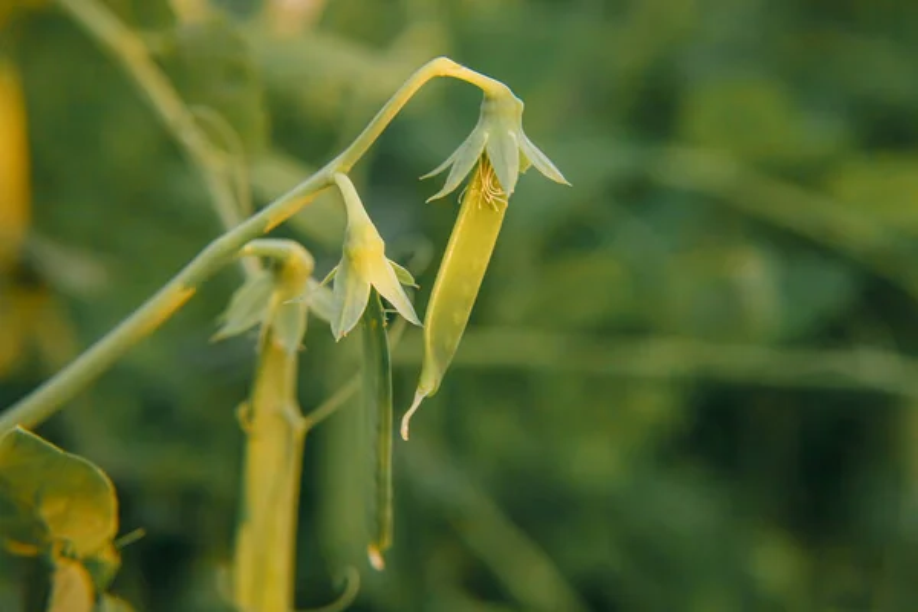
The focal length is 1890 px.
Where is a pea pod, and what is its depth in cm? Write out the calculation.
Pixel: (459, 279)
Edge pixels: (407, 438), (493, 169)
Size in the image = √((493 − 407)² + (438 − 169)²) = 282 px
Actual size ≈ 3.8 cm
Distance from the camera = focal length × actual size ÷ size in the image = 1890 × 3.8 ÷ 282 = 25.5 cm
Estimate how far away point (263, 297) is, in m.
0.29
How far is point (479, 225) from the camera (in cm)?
25.6
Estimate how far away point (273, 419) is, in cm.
30.0
